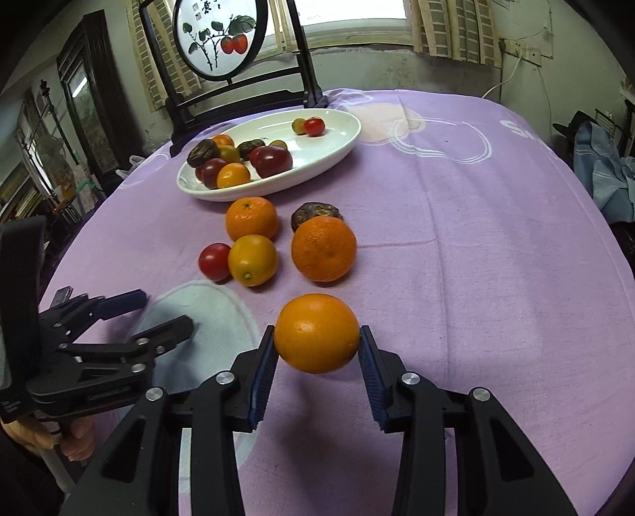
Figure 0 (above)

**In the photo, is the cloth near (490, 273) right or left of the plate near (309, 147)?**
right

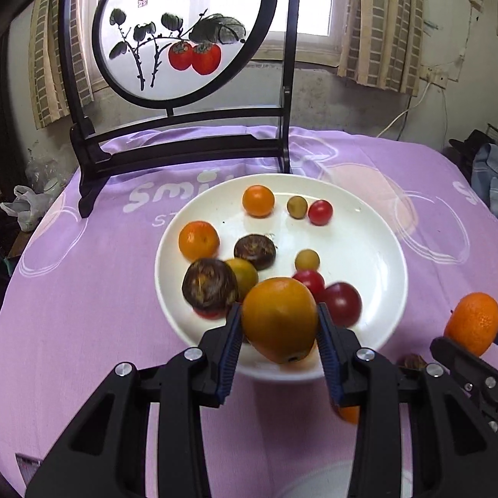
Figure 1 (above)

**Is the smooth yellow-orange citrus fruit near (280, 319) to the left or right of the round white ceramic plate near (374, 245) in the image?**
left

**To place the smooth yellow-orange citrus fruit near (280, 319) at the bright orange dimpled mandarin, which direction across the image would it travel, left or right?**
right

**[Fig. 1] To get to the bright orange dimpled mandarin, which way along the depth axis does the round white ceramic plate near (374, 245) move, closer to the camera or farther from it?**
closer

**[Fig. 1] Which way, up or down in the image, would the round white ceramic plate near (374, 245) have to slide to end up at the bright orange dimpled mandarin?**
down

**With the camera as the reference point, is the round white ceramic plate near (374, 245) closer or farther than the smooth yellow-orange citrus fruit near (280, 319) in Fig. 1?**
farther

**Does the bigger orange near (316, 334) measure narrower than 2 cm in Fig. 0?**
no

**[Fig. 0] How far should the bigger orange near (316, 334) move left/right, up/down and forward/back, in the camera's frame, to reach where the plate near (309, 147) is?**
1.1 cm left, 19.2 cm up, 20.3 cm forward

